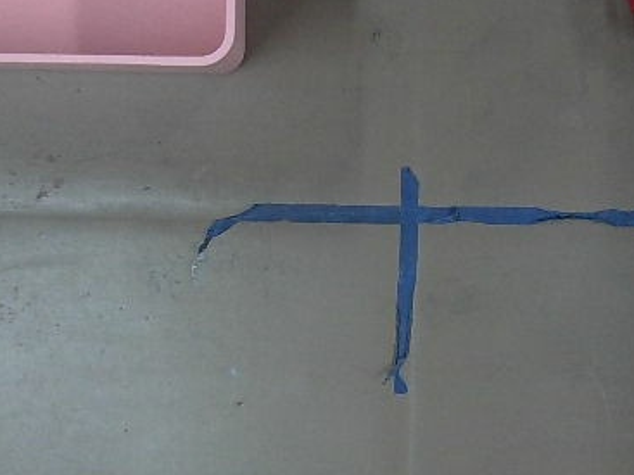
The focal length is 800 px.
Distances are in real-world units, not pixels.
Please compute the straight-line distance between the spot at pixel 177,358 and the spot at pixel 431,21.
roughly 236 millimeters
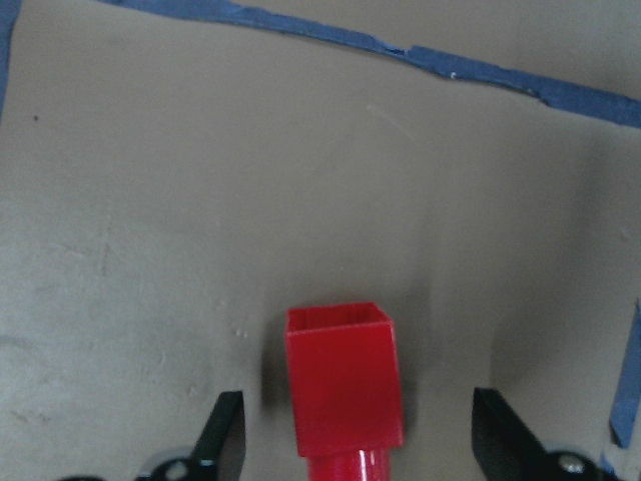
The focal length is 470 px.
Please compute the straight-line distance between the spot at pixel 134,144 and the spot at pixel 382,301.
roughly 99 millimeters
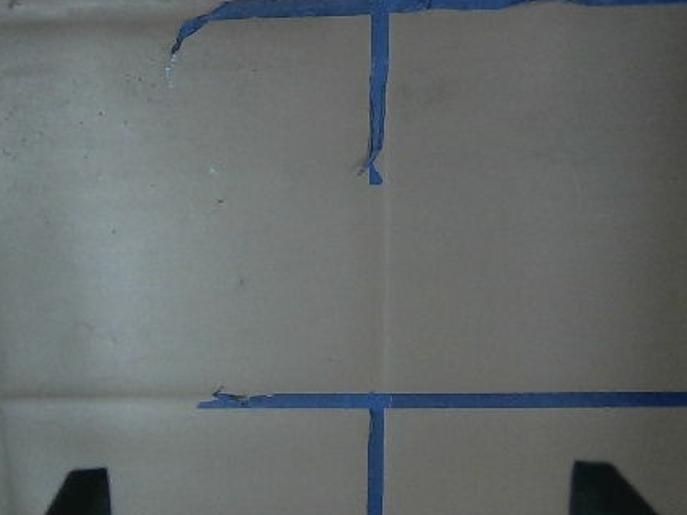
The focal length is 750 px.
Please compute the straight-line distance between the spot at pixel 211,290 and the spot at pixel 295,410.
roughly 94 millimeters
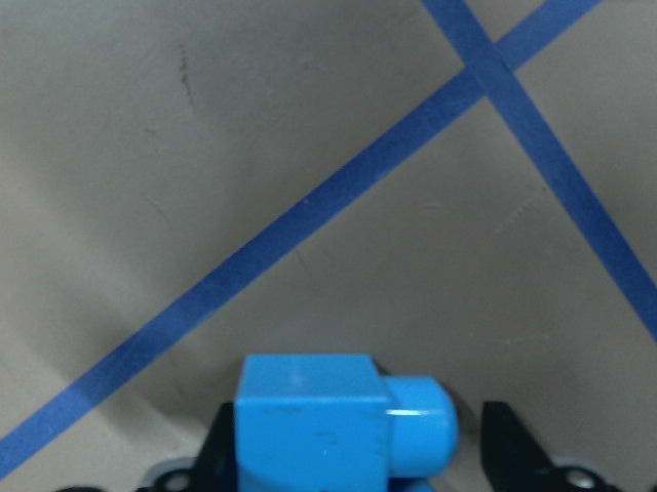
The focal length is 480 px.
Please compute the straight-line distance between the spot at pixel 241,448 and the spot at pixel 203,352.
roughly 37 millimeters
